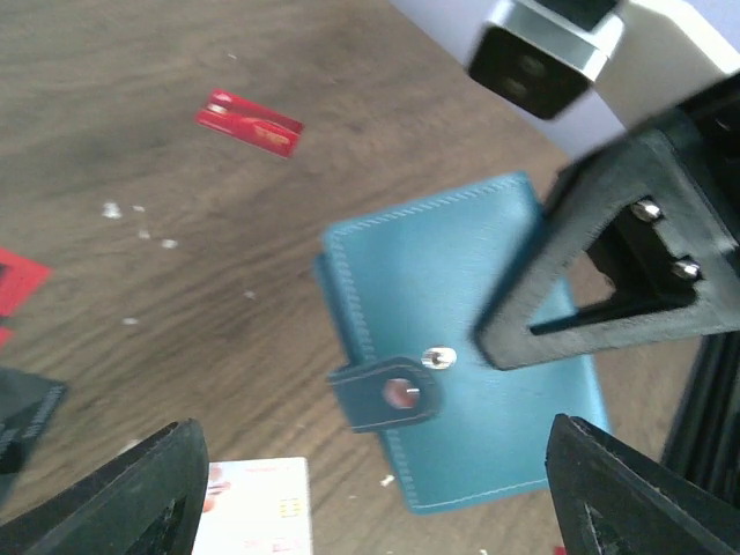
Looking down the gripper's axis, the fingertips are behind the card holder seen at <409, 274> by 64 millimeters.
The red card seen at <229, 115> is located 380 millimeters from the end effector's fingertips.
From the hand's current position, the white card seen at <258, 505> is to the left.
